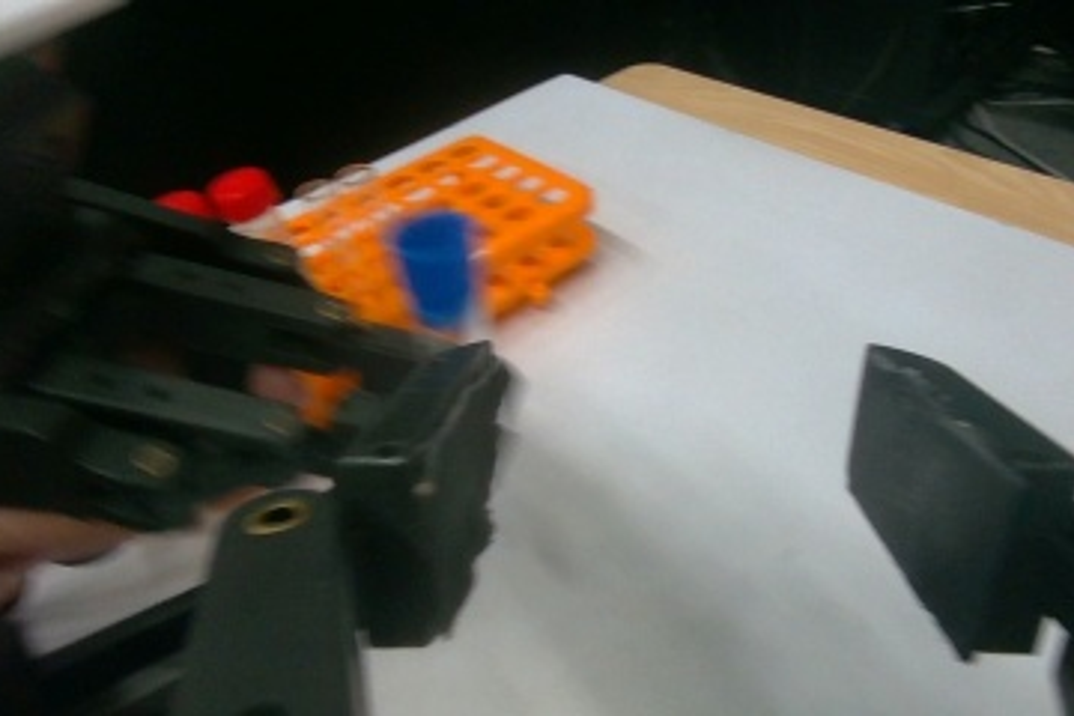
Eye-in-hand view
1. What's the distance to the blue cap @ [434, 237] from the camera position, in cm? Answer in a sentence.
Along the camera's viewing axis, the blue cap @ [434, 237] is 11.7 cm out.
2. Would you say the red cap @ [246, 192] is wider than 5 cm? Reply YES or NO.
NO
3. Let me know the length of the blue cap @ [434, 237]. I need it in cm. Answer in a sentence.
The length of the blue cap @ [434, 237] is about 2.1 cm.
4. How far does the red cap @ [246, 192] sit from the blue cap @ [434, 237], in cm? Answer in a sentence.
The red cap @ [246, 192] lies at a distance from the blue cap @ [434, 237] of about 16.0 cm.
